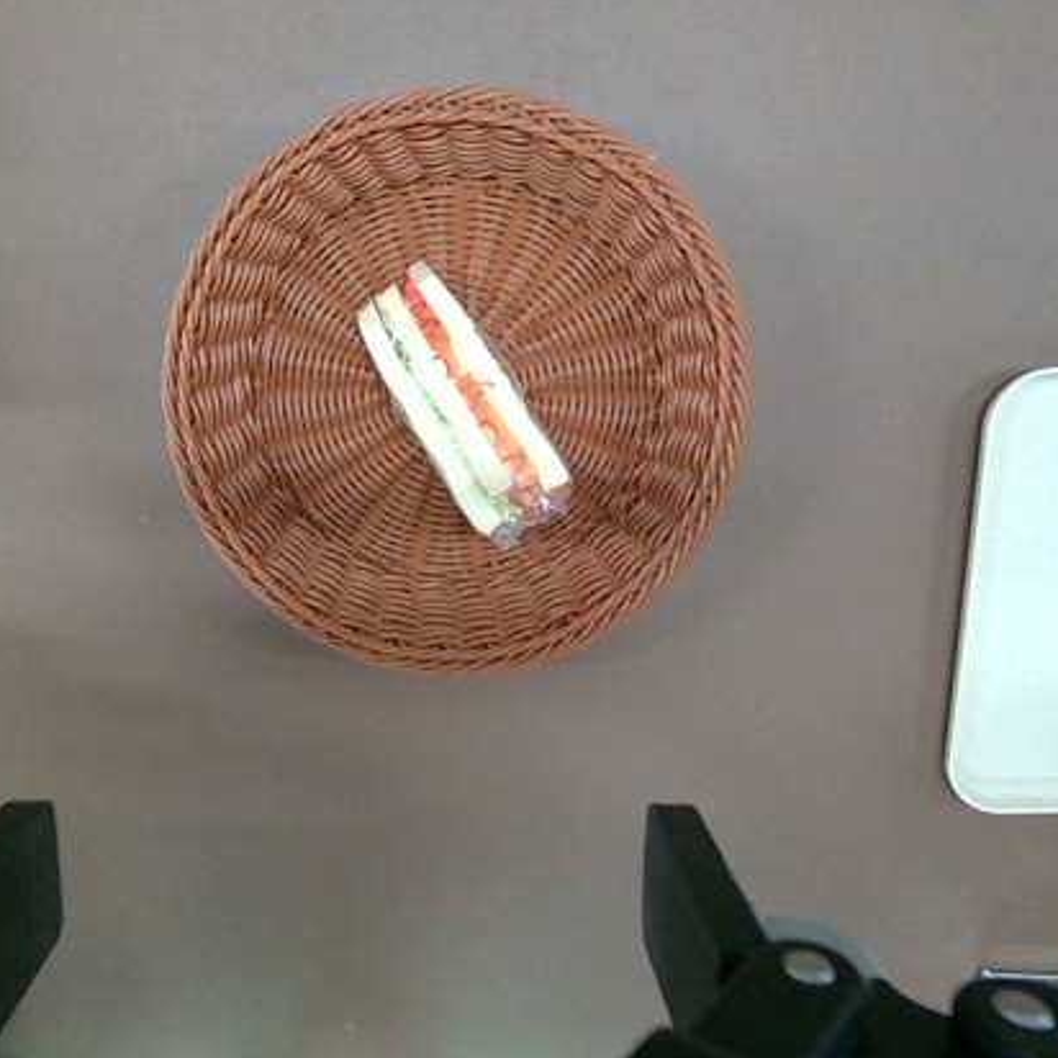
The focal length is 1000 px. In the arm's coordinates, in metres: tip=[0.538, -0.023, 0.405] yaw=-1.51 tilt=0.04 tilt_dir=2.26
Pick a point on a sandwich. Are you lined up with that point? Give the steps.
Sandwich: at (466, 407)
Where the gripper would land: (428, 461)
Error right in the image ≈ 0.020 m
Error up in the image ≈ 0.038 m
Image right, in the arm's axes = (cos(yaw), sin(yaw)) = (cos(-1.51), sin(-1.51)) = (0.061, -0.998)
Image up, in the arm's axes = (-sin(yaw), cos(yaw)) = (0.998, 0.061)
Move = error right * image right + error up * image up = 0.020 * (0.061, -0.998) + 0.038 * (0.998, 0.061) = (0.039, -0.018) m
Goal = tip + move = (0.538, -0.023) + (0.039, -0.018) = (0.577, -0.041) m
Length of the move = sqrt(0.039^2 + (-0.018)^2) = 0.043 m
Lined up (within 0.02 m)? 0.043 >= 0.02, so no
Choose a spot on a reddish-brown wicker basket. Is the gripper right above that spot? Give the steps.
Reddish-brown wicker basket: at (273, 460)
Where the gripper would land: (428, 461)
Error right in the image ≈ -0.085 m
Error up in the image ≈ 0.000 m
Image right, in the arm's axes = (cos(yaw), sin(yaw)) = (cos(-1.51), sin(-1.51)) = (0.061, -0.998)
Image up, in the arm's axes = (-sin(yaw), cos(yaw)) = (0.998, 0.061)
Move = error right * image right + error up * image up = -0.085 * (0.061, -0.998) + 0.000 * (0.998, 0.061) = (-0.005, 0.085) m
Goal = tip + move = (0.538, -0.023) + (-0.005, 0.085) = (0.533, 0.062) m
Length of the move = sqrt((-0.005)^2 + 0.085^2) = 0.085 m
Lined up (within 0.02 m)? 0.085 >= 0.02, so no
